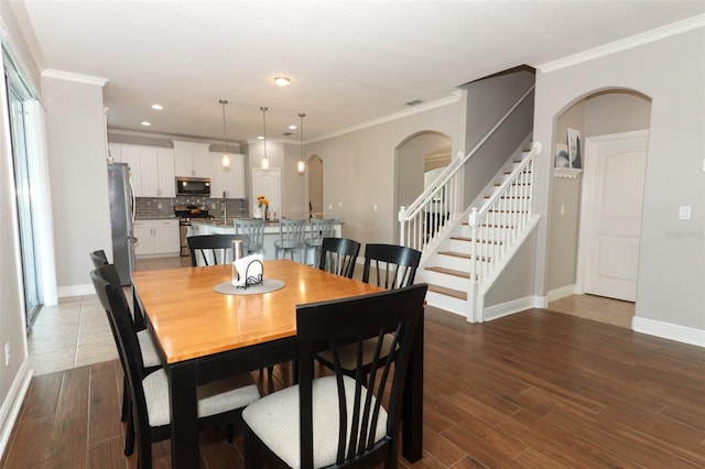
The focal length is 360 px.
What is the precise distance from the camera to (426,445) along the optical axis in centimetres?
182

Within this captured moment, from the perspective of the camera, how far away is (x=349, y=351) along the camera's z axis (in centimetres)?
181

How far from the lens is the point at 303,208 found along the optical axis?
343 inches

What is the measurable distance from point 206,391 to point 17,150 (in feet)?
12.5

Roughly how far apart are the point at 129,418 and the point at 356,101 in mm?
4693

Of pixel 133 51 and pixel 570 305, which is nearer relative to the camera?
pixel 133 51

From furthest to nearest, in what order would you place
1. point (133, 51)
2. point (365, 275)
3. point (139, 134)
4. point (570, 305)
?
point (139, 134)
point (570, 305)
point (133, 51)
point (365, 275)

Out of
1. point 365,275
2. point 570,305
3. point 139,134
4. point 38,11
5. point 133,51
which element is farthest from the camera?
point 139,134

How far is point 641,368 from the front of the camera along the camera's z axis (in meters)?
2.67

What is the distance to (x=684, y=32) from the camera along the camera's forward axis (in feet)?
9.95

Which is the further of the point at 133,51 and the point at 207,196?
the point at 207,196

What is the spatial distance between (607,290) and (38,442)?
571 cm

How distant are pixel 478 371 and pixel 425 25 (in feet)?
9.22

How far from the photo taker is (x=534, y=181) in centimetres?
414

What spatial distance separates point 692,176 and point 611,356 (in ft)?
5.58

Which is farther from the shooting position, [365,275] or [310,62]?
[310,62]

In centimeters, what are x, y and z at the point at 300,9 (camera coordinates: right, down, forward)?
(-40, -173, 274)

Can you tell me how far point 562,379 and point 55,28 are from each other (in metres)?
4.93

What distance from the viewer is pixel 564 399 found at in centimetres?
225

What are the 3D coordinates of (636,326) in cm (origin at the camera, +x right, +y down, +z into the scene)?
(273, 89, 343)

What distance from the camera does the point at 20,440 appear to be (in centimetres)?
183

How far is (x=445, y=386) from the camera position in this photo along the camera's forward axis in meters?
2.40

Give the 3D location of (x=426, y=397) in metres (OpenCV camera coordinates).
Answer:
(0.47, 1.04, 2.27)
